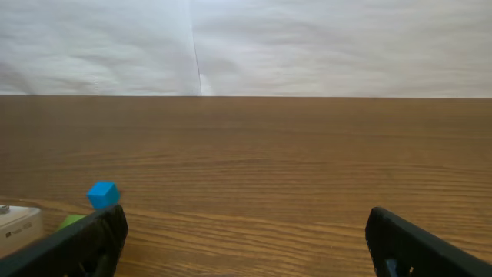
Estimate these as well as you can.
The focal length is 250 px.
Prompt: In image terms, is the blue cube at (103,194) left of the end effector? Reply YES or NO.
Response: YES.

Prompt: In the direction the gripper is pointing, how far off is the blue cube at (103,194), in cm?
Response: About 18.1 centimetres.

